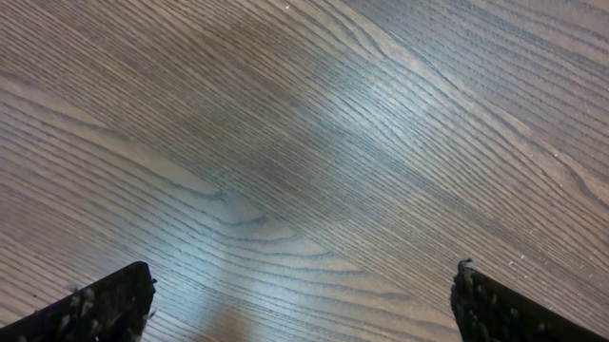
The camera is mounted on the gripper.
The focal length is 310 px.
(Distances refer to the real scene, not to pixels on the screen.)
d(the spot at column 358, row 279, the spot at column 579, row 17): 25.4 centimetres
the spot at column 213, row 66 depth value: 21.9 centimetres
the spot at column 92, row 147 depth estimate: 22.9 centimetres
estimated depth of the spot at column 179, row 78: 22.0 centimetres
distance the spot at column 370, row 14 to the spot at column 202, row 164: 16.3 centimetres
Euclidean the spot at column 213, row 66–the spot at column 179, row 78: 2.6 centimetres
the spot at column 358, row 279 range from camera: 25.9 centimetres
